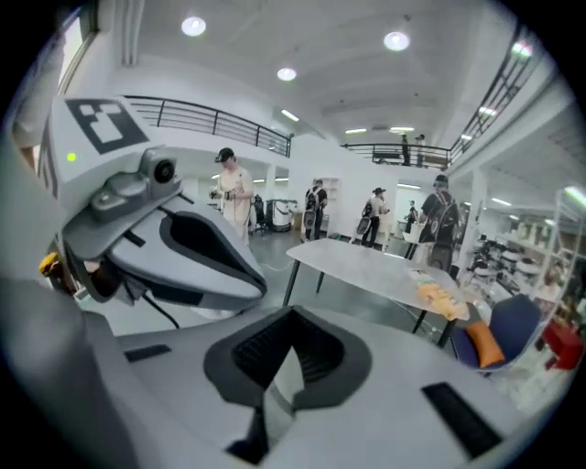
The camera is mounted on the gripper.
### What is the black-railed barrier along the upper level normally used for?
It is used to stop people from falling off the raised level.

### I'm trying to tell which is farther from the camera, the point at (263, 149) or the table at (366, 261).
the point at (263, 149)

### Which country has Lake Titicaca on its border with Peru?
Bolivia shares Lake Titicaca with Peru.

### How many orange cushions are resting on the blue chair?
One orange cushion

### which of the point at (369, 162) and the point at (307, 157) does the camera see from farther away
the point at (307, 157)

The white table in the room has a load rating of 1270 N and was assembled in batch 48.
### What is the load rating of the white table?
1270 N

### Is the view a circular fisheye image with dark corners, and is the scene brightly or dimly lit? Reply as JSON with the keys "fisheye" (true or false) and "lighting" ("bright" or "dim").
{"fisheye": true, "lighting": "bright"}

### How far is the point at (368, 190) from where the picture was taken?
3.55 metres

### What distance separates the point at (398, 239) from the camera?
4.47 metres

